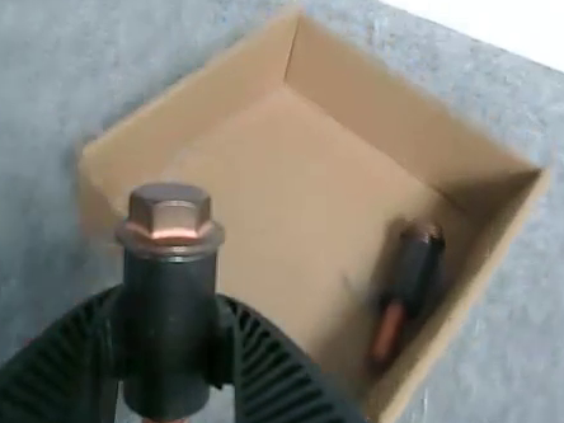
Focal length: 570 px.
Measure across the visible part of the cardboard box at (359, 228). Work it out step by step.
True size ≈ 15.6 cm
Edge pixels: (163, 95), (469, 304)
Size in pixels = sqrt((469 - 163)^2 + (304 - 95)^2) = 371 px
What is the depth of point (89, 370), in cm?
10.0
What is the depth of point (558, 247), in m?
0.312
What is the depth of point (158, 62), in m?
0.355
